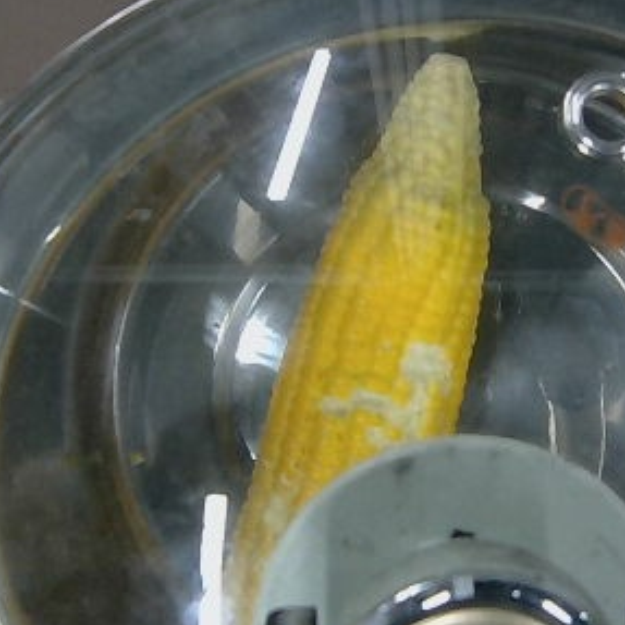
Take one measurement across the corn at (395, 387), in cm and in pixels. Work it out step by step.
Physical size ~ 4.4 cm
Edge pixels: (285, 351), (459, 409)
Size in pixels = sqrt((459 - 285)**2 + (409 - 351)**2) = 183 px
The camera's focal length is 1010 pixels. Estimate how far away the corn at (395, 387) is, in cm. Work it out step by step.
Depth = focal length * physical size / size in pixels = 1010 * 4.4 / 183 = 24.3 cm
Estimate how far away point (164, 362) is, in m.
0.24
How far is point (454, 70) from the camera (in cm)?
21.3
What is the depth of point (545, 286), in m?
0.28
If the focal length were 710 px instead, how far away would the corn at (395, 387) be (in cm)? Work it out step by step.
Depth = focal length * physical size / size in pixels = 710 * 4.4 / 183 = 17.1 cm
